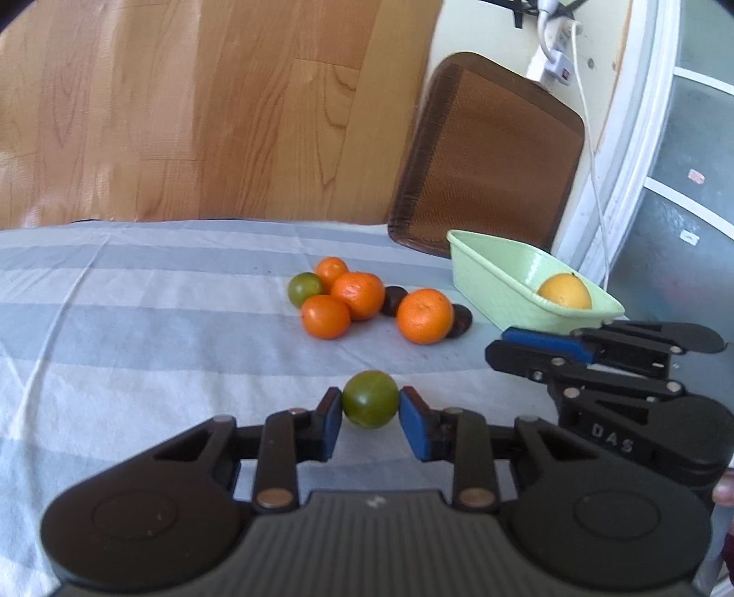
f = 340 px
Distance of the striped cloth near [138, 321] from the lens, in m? About 0.187 m
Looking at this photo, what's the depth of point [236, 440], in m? About 0.090 m
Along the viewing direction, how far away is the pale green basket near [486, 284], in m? About 0.302 m
